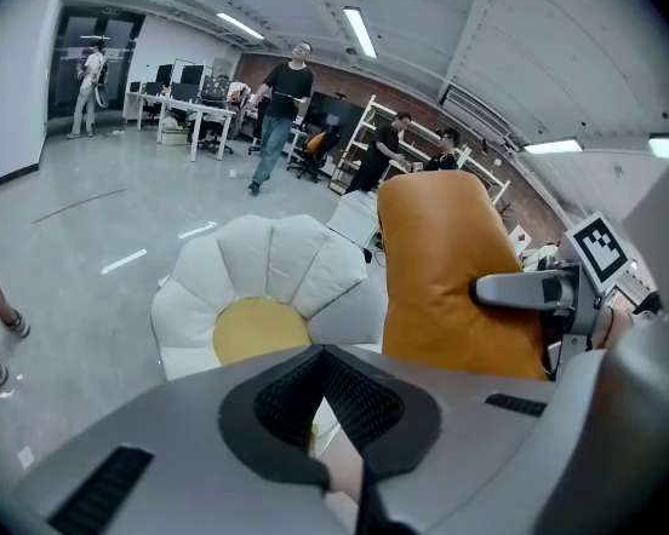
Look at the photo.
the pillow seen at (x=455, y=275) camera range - 0.15m.
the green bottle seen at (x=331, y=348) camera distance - No green bottle in this image.
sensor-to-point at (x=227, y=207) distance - 1.53m.
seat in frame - Yes.
